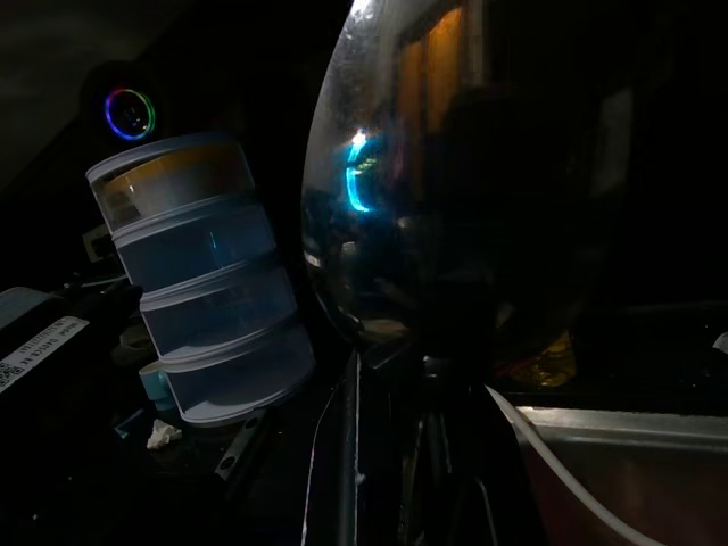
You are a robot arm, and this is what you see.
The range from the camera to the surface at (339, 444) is 7.2 cm.
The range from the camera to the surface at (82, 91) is 61.9 cm.
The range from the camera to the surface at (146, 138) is 63.9 cm.
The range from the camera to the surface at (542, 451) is 44.1 cm.
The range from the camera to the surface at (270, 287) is 68.4 cm.
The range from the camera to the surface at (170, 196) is 61.1 cm.
